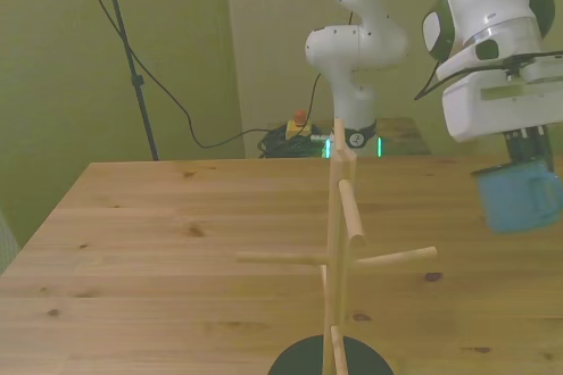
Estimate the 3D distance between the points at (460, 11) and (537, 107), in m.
0.154
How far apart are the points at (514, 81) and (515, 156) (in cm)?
9.1
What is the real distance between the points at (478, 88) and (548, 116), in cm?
10.5
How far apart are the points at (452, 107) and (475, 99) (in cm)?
2.7
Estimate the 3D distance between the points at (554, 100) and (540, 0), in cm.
16.3
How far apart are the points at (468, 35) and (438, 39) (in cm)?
6.4
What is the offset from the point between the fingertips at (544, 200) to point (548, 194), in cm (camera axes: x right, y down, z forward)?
-0.1, -0.7, -1.1
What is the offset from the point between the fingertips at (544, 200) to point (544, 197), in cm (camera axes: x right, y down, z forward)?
-0.6, -0.4, -1.1
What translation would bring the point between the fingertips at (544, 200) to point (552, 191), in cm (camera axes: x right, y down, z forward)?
0.5, -1.1, -0.8
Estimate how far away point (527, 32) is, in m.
0.522
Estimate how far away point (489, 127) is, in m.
0.518
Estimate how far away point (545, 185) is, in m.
0.536
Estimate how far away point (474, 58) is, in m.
0.508
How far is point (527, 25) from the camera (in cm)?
52.4
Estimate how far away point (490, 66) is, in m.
0.518
